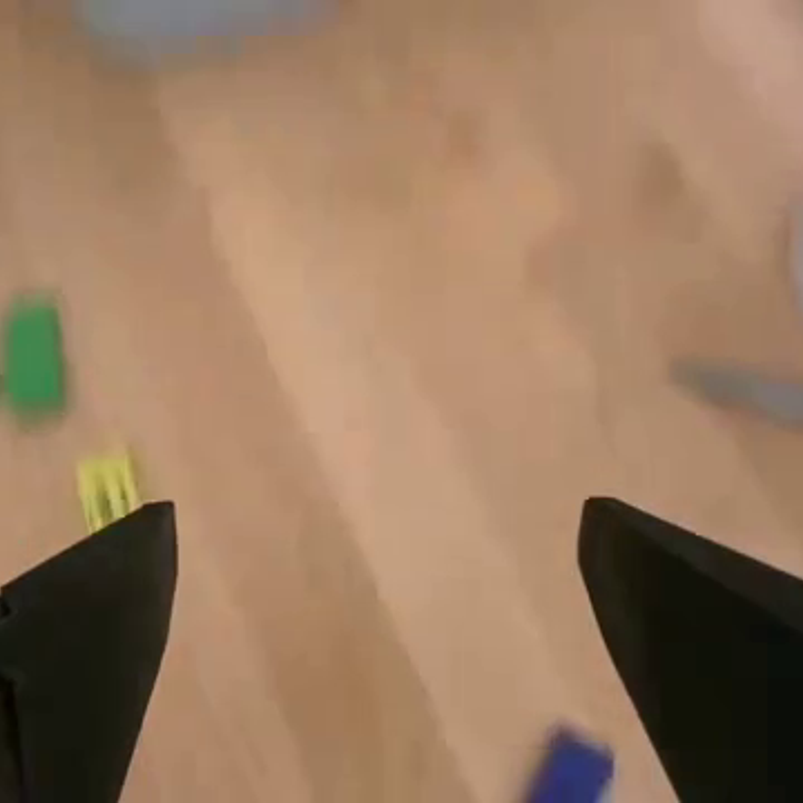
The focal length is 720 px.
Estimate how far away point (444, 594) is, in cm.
25.1
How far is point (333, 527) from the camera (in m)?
0.261
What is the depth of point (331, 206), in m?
0.304
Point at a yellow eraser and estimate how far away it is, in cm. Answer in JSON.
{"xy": [108, 485], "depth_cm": 26.9}
